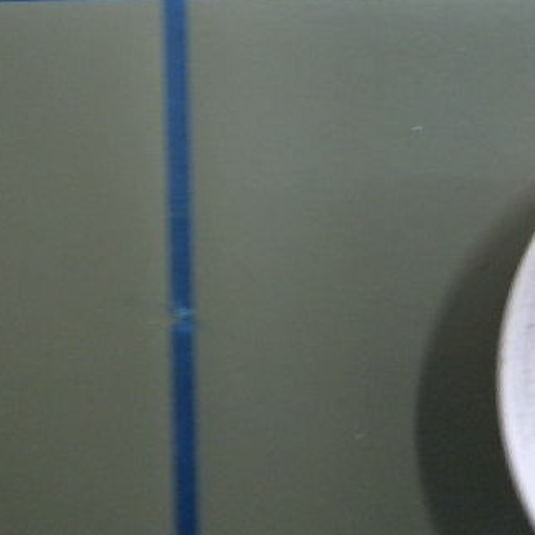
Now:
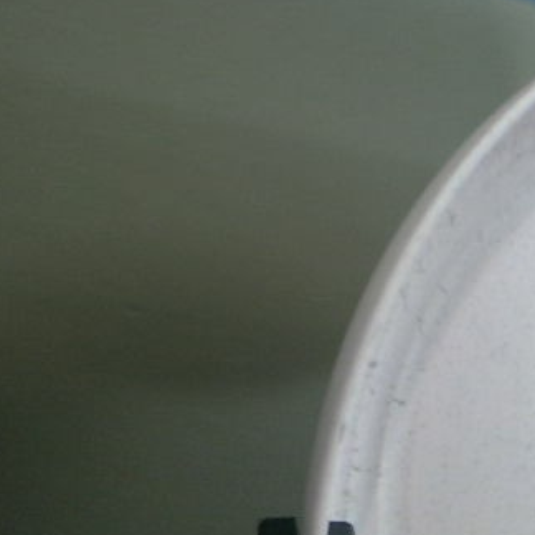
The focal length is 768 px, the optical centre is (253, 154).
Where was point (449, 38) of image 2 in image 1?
out of view
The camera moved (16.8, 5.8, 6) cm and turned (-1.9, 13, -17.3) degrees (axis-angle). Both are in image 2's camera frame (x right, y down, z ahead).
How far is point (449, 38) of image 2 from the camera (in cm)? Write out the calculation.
Match in image 1: out of view, so can't triangulate
Depth by eye ~ 34.3 cm
